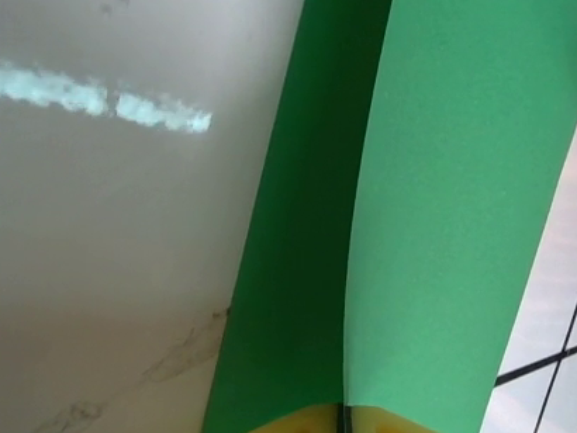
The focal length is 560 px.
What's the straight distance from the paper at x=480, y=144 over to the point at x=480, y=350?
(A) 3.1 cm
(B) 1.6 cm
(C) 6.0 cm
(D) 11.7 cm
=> (C) 6.0 cm
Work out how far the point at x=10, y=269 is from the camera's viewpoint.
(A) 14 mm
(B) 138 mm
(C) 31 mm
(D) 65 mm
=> (D) 65 mm
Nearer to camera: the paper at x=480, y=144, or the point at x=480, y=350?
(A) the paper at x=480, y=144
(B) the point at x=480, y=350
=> (A) the paper at x=480, y=144
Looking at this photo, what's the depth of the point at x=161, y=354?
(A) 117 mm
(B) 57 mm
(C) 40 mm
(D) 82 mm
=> (D) 82 mm
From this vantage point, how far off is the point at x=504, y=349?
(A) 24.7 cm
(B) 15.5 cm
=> (B) 15.5 cm
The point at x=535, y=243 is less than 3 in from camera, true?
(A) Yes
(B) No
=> (B) No
